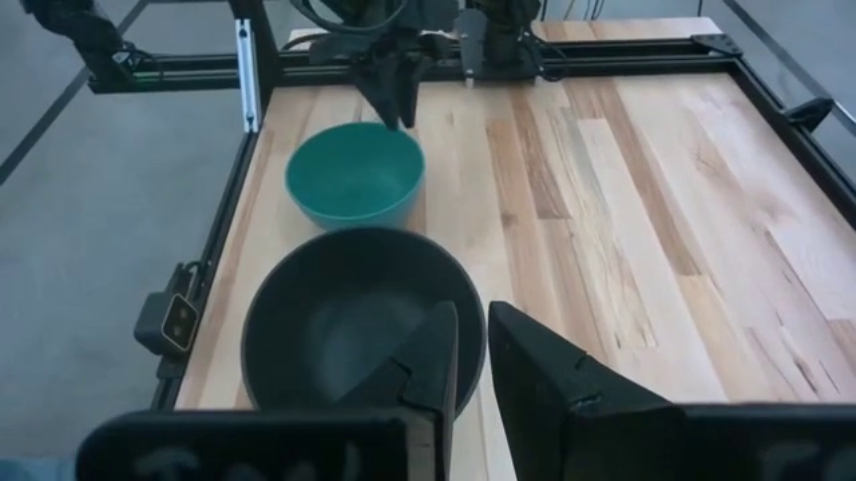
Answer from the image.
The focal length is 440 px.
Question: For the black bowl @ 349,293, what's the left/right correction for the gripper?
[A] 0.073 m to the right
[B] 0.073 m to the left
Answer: B

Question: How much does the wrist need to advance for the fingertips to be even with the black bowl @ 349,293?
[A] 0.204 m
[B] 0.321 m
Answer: A

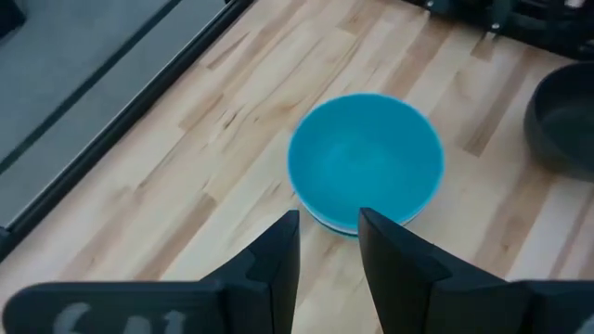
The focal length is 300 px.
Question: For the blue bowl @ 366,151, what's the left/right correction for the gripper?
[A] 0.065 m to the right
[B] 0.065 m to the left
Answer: A

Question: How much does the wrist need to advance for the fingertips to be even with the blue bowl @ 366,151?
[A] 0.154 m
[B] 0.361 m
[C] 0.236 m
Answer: C

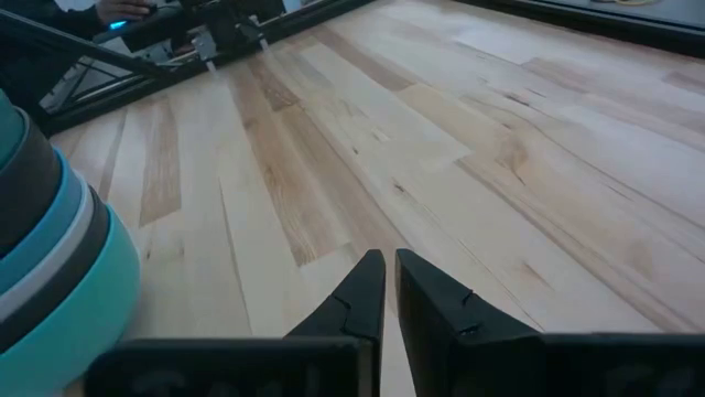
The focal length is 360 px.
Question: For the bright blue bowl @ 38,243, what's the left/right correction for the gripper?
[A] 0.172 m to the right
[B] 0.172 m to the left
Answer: B

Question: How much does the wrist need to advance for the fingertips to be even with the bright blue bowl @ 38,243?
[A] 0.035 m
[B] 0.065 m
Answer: B

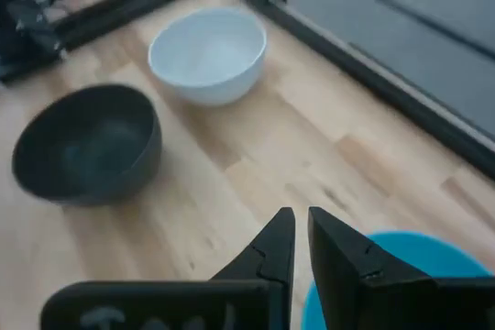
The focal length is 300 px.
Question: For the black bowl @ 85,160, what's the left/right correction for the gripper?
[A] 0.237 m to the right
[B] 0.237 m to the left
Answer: B

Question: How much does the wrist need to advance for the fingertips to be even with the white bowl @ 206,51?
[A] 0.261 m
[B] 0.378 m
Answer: B

